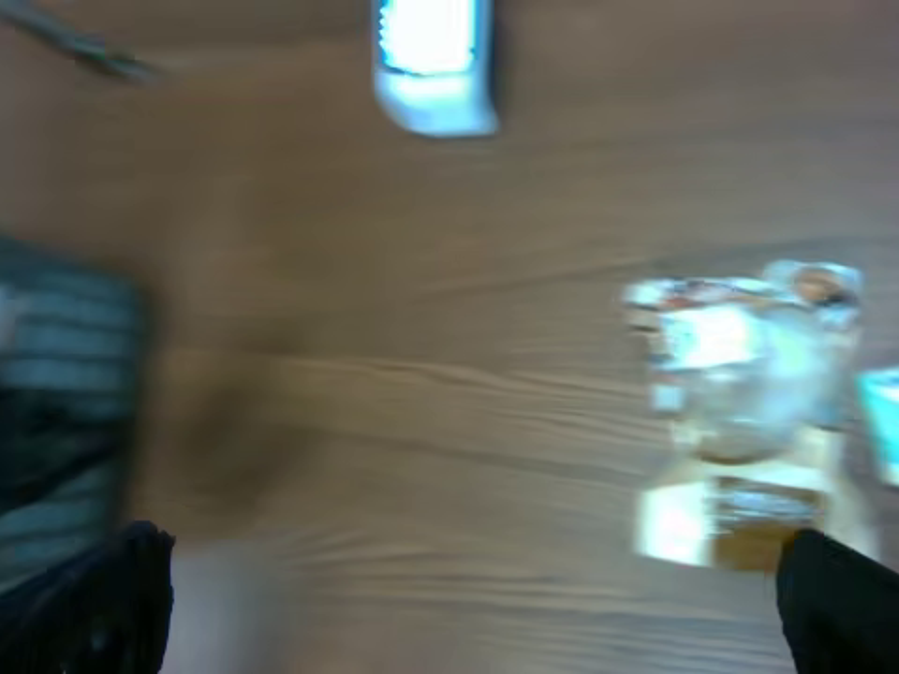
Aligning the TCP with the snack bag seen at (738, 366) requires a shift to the right.
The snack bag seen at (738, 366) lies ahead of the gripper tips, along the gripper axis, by 29.4 cm.
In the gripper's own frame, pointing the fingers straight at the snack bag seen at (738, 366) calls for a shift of 16.7 cm to the right and 11.8 cm down.
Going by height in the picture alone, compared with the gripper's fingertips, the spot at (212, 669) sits lower.
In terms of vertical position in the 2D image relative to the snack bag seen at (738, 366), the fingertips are further down.
